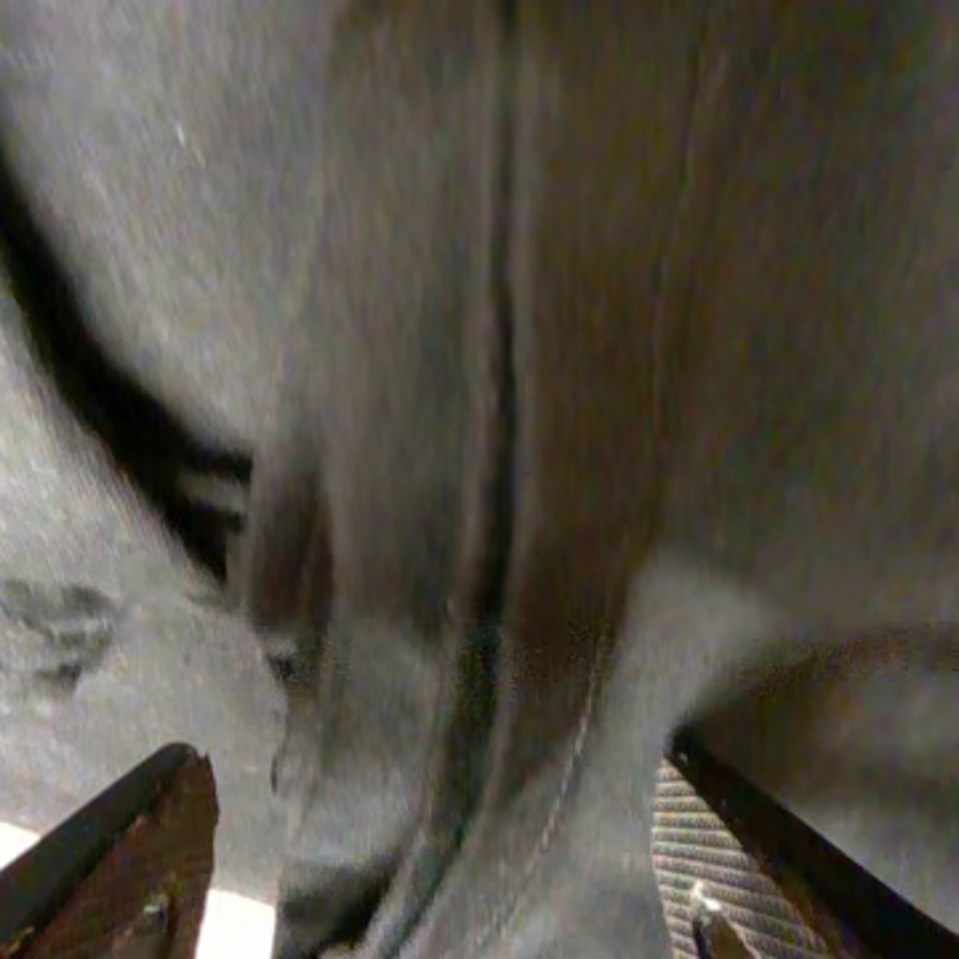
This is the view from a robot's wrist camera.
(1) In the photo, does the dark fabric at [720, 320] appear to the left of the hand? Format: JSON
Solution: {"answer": false}
